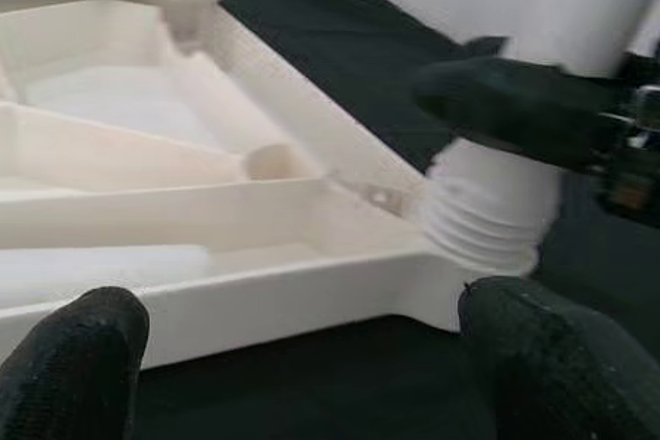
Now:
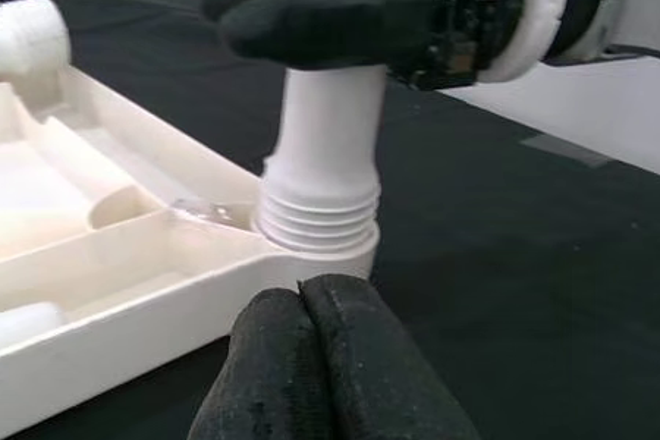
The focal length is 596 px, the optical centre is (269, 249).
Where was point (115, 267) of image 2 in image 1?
[258, 223]
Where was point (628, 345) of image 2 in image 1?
out of view
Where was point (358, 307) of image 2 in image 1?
on the gripper
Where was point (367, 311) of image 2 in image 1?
on the gripper
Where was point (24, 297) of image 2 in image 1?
[170, 231]
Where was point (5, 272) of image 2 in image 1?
[161, 203]
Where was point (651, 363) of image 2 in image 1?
out of view
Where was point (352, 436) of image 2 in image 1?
on the gripper
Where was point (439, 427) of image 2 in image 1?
on the gripper
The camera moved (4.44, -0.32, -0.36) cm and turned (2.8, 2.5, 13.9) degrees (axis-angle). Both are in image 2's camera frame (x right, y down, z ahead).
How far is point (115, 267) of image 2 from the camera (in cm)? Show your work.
Same point in image 1: (258, 223)
Lens distortion: small
Corrected for the turn = (258, 223) rotated by (-2.8, -2.5, -13.9) degrees = (230, 258)
Parallax in x = 230 − 115 = 115 px
Pixels from centre = 230 − 269 = -39 px
Depth = (focal length × move right − pixels from centre × move ahead) ÷ parallax = (596 × 4.44 − (-39) × (-0.36)) ÷ 115 = (2646.24 − 14.04) ÷ 115 = 2632.2 ÷ 115 = 22.9 cm
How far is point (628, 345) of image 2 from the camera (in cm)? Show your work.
Same point in image 1: out of view, so can't triangulate
Depth ≈ 25.2 cm
